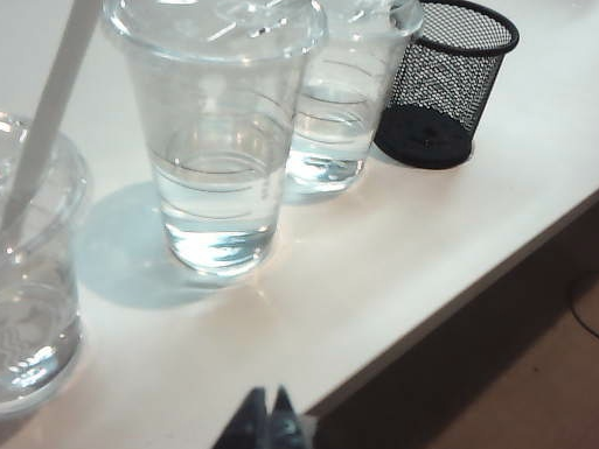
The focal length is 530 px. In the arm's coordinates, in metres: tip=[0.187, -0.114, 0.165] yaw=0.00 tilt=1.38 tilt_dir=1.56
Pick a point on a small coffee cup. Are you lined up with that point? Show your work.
Small coffee cup: pixel (2, 265)
Where the gripper would land if lowered straight down: below the image
Error right in the image ≈ -0.091 m
Error up in the image ≈ 0.068 m
Image right, in the arm's axes = (cos(yaw), sin(yaw)) = (cos(0.00), sin(0.00)) = (1.000, 0.000)
Image up, in the arm's axes = (-sin(yaw), cos(yaw)) = (0.000, 1.000)
Move = error right · image right + error up · image up = -0.091 · (1.000, 0.000) + 0.068 · (0.000, 1.000) = (-0.091, 0.068) m
New position = tip + move = (0.187, -0.114) + (-0.091, 0.068) = (0.096, -0.046) m
Distance to move = √((-0.091)² + 0.068²) = 0.114 m
Lined up (within 0.02 m)? 0.114 ≥ 0.02, so no
